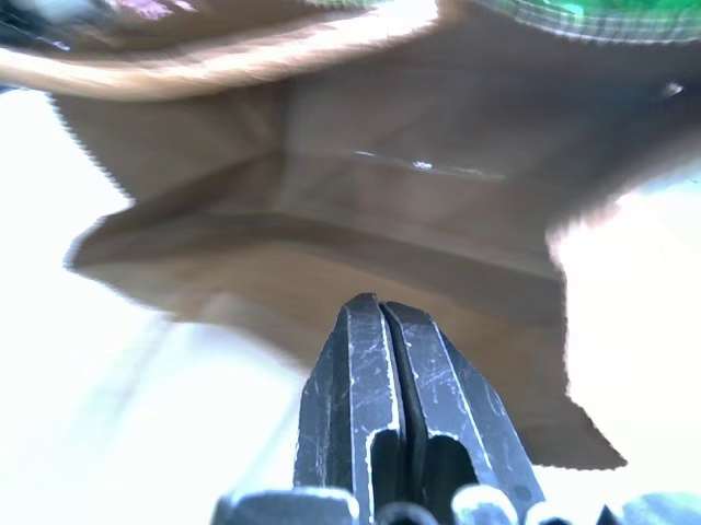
the surface at (681,32) or the surface at (410,352) nearer to camera
the surface at (410,352)
How distant is the surface at (356,324) from the surface at (410,352) (centimetres)?
1.2 cm
Distance of the surface at (356,324) from the lens (centimetres)?
7.7 cm
What's the camera's distance to the surface at (411,357) (centimetres)?
6.8 cm
The surface at (681,32) is how far from the surface at (411,357) (centimetres)?
12.4 cm
Please tell me the depth of the surface at (346,384) as seen from the camera. (Unit: centimetres)
6.4 cm
